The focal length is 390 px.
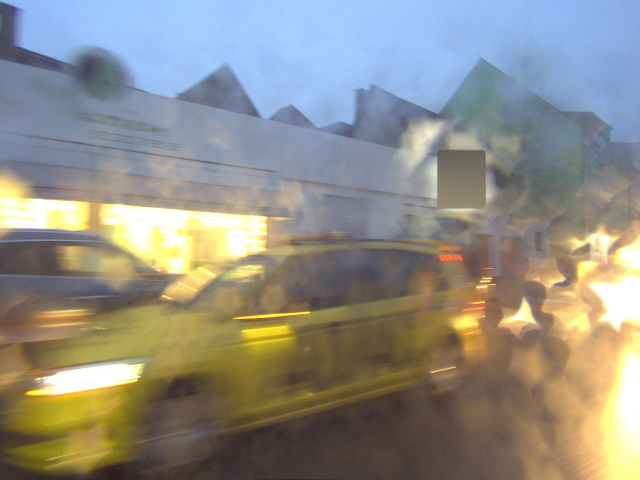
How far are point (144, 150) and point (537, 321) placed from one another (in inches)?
372

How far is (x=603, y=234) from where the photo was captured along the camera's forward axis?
26.9 meters

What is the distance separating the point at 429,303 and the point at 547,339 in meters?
22.9

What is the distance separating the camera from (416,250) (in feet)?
14.3

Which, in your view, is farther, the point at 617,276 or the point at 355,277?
the point at 617,276

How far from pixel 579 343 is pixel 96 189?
2476cm

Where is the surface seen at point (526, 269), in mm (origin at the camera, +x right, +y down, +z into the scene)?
(10492, 1476, 20729)

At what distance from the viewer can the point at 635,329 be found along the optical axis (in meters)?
7.99

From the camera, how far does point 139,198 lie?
25.1 ft

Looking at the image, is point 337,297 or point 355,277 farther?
point 355,277

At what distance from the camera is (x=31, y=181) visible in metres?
6.67

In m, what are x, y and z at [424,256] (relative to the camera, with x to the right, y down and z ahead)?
(1.15, 0.18, 4.44)

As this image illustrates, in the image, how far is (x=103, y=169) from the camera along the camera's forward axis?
24.3 ft

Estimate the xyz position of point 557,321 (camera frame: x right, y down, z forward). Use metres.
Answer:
(5.31, 1.75, 9.12)

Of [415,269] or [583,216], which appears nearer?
[415,269]

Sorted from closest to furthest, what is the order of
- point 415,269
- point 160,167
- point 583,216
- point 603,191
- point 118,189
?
1. point 415,269
2. point 118,189
3. point 160,167
4. point 583,216
5. point 603,191

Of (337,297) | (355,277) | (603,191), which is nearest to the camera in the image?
(337,297)

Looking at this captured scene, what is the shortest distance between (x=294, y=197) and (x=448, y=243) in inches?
273

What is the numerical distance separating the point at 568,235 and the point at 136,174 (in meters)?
23.3

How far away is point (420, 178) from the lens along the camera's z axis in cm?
1408

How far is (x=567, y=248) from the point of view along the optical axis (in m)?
22.9

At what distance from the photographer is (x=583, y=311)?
1021cm

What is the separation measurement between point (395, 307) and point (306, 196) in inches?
309
